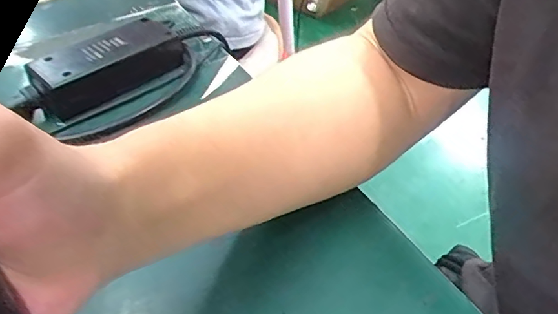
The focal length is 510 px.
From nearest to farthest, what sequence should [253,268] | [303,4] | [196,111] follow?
[196,111], [253,268], [303,4]

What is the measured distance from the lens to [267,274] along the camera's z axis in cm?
27.7

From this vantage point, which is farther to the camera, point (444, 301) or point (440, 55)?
point (440, 55)

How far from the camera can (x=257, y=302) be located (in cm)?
26.7

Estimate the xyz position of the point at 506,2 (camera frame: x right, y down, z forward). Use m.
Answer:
(0.111, -0.075, 0.250)

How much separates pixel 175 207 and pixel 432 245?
39.6 centimetres

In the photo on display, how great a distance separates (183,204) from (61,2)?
46.2 centimetres

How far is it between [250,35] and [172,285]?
2.269ft

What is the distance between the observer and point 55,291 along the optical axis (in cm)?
17.3

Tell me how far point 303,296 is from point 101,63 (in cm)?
24.7

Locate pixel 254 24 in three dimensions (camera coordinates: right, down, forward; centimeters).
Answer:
(-4.3, -23.3, 90.2)

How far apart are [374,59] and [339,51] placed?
23 millimetres

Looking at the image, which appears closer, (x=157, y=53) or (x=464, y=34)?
(x=464, y=34)

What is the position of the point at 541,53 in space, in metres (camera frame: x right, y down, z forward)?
(0.127, -0.050, 0.248)

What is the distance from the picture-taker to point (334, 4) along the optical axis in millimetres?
1858

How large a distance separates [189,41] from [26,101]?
0.148m

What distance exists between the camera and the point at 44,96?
39.0 centimetres

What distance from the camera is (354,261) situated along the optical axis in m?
0.284

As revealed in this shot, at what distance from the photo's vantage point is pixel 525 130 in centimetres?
27.3

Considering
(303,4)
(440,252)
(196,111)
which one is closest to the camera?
(196,111)

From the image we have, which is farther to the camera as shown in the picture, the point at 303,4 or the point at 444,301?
the point at 303,4

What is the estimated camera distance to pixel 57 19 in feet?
2.005

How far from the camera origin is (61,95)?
1.276 feet
